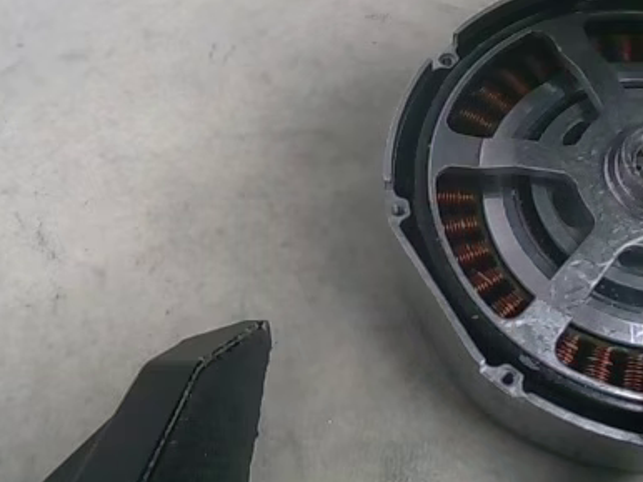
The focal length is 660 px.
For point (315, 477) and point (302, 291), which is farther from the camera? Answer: Point (302, 291)
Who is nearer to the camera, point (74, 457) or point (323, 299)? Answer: Point (74, 457)
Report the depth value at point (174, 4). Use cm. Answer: 19.3 centimetres
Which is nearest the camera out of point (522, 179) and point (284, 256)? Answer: Point (522, 179)
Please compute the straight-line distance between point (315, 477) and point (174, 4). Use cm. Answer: 14.2 centimetres
